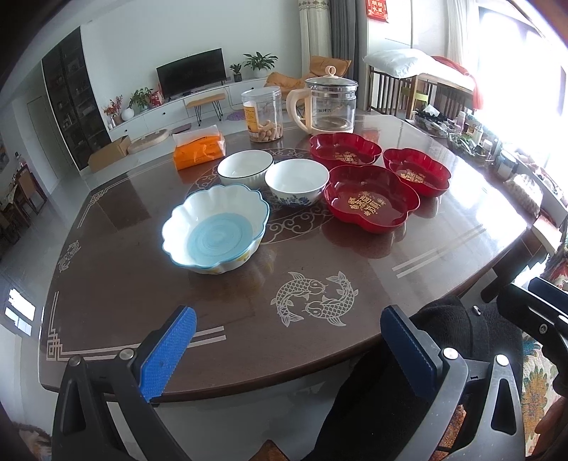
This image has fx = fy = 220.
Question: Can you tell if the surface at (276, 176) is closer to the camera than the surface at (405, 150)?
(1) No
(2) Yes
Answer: (2) Yes

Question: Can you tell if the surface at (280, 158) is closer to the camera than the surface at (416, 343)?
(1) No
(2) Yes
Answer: (1) No

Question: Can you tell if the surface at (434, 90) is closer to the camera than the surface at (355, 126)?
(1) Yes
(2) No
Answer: (2) No

